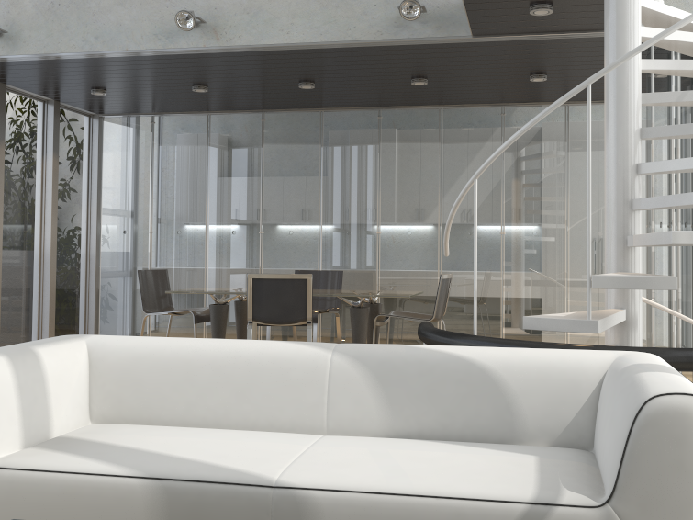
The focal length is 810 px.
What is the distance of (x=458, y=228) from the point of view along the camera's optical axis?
867cm

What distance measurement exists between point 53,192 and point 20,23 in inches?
94.1

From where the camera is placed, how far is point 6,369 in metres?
3.02

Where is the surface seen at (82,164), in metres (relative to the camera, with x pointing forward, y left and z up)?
(9.46, 3.05, 1.10)

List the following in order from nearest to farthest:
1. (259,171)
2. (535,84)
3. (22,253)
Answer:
(535,84) → (22,253) → (259,171)

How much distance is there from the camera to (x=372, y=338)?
25.5 feet

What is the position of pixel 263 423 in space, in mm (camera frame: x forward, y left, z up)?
(3294, 329, -649)

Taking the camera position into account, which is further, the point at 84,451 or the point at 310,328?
the point at 310,328

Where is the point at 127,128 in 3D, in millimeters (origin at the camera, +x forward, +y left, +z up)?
(9505, 2553, 1536)

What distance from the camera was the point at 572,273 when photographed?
8.43 m

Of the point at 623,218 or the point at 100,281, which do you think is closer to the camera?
the point at 623,218

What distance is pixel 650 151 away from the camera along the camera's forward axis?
5.77m

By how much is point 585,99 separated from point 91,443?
6606 mm

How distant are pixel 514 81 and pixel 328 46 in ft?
6.80

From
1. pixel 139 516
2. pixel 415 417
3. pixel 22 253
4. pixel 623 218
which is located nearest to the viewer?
pixel 139 516

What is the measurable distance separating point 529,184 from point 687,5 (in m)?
3.13

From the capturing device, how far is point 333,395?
3239 mm

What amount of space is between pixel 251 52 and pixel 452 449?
4.41 m

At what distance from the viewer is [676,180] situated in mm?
5732

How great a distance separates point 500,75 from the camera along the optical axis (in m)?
7.18

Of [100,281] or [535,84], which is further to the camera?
[100,281]

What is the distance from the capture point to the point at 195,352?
342cm

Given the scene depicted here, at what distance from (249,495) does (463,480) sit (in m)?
0.67
